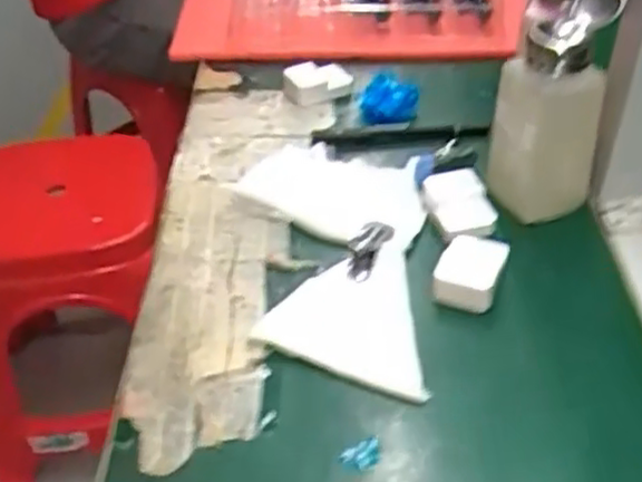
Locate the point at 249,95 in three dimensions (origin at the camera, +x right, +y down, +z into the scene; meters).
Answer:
(-0.059, -0.119, 0.648)

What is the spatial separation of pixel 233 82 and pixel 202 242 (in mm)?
212

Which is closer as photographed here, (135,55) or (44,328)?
(135,55)

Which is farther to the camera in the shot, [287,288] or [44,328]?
[44,328]

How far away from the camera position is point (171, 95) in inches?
49.89

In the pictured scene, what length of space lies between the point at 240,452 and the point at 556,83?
272 millimetres

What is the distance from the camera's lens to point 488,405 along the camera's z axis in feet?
1.382

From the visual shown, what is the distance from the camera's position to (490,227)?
0.509 metres

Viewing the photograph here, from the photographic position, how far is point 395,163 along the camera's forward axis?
1.901 ft

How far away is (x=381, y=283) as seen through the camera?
1.605ft

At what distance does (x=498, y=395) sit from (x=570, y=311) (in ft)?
0.229

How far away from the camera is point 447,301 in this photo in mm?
470

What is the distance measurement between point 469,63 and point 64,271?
58.2 centimetres

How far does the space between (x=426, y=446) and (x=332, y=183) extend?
0.215 m

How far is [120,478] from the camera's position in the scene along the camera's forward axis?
0.395 meters

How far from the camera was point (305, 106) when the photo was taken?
634mm

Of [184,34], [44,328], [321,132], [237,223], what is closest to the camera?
[237,223]

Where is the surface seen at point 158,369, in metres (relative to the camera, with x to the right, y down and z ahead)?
(-0.088, 0.070, 0.441)

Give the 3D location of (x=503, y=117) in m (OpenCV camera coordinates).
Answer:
(0.117, -0.079, 0.499)

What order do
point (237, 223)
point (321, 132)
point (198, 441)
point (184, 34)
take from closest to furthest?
1. point (198, 441)
2. point (237, 223)
3. point (321, 132)
4. point (184, 34)

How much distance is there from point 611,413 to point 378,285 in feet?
0.512

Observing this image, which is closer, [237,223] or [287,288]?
[287,288]

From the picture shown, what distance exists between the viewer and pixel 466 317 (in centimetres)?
47.0
